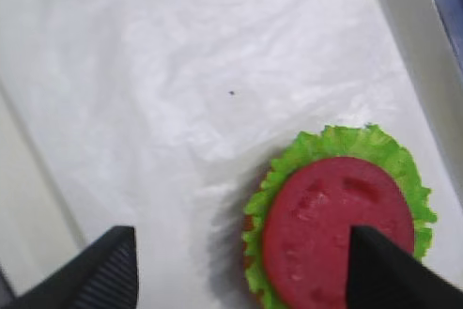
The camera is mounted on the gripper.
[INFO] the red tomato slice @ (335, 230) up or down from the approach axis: down
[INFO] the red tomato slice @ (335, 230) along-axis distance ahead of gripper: 3.7 inches
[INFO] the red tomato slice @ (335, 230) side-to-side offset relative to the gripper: 1.8 inches to the right
